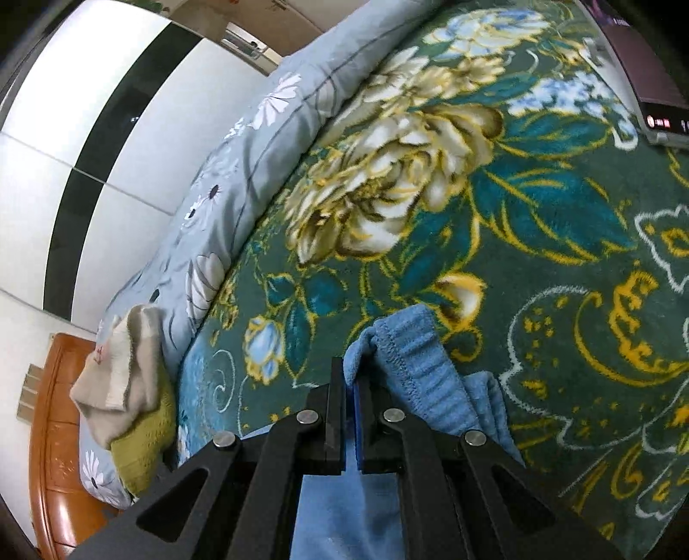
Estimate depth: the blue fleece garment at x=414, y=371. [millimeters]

approximately 103 millimeters

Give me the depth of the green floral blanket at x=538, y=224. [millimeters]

approximately 111 millimeters

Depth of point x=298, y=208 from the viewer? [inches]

approximately 11.2 inches

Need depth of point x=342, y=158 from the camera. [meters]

approximately 0.258 meters

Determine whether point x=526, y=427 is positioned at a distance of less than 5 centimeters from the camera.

no

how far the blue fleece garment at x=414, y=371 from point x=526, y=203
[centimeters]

approximately 11.4 centimeters

